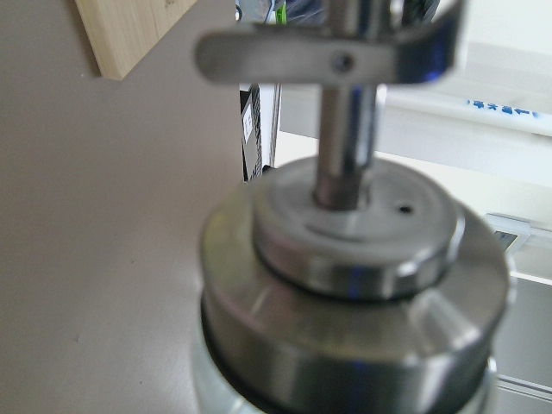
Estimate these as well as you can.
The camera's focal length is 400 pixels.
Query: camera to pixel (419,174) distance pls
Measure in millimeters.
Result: 134 mm
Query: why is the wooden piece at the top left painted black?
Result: it isn't black, it's a light, pale wood colour.
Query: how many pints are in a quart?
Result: two pints
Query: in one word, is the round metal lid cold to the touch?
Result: unknown
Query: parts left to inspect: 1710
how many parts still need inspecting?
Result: 1710 parts
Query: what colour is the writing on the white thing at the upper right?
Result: the writing is blue.
